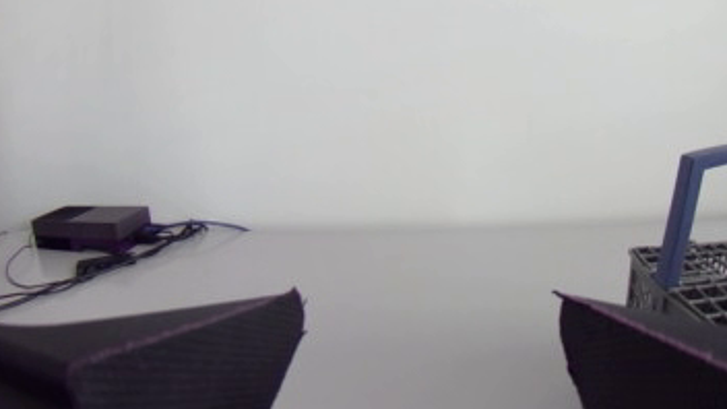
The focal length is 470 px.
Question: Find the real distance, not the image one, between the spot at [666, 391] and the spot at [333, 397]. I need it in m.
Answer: Approximately 0.358 meters.

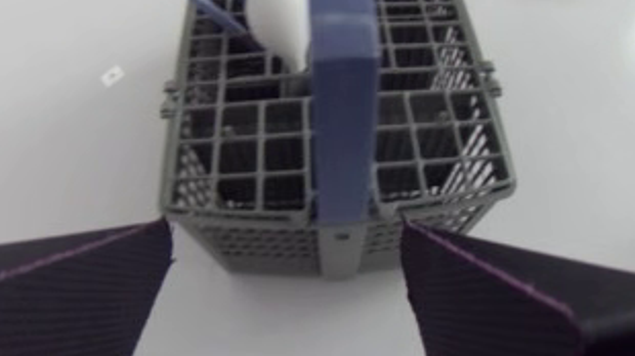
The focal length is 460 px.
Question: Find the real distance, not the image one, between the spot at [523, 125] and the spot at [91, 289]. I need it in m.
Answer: Approximately 0.328 meters.

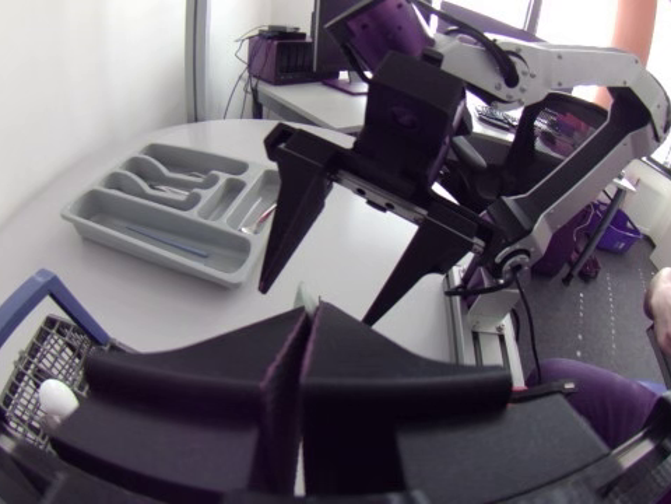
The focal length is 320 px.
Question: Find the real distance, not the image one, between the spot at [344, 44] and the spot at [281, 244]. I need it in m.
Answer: Approximately 0.146 meters.

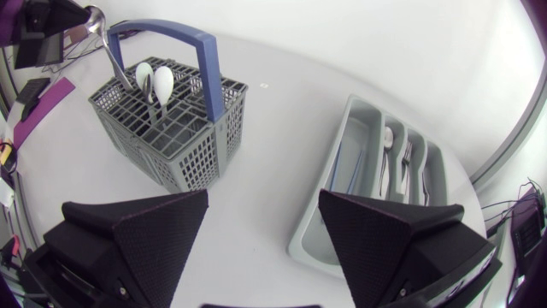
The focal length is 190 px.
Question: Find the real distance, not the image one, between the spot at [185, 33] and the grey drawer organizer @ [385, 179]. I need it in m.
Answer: Approximately 0.382 meters.

